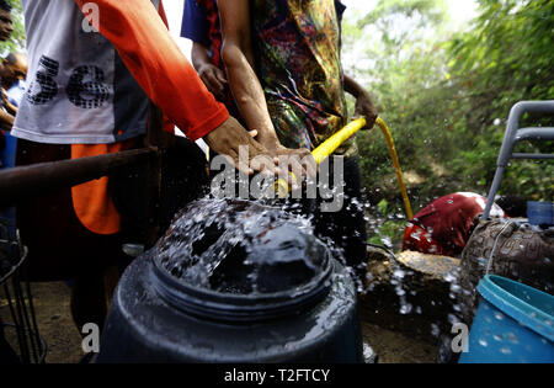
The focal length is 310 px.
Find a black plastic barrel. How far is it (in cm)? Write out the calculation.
Position in the image: (232, 319)
Edge pixels: (108, 319), (357, 322)
Span in the image = sqrt((357 - 108)^2 + (322 - 319)^2) = 249 px
Actual span ≈ 52.0 cm
Depth = focal length * actual span / span in the image = 310 * 52.0 / 249 = 64.7 cm
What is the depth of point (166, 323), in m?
0.644
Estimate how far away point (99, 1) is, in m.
0.847
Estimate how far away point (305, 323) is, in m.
0.673
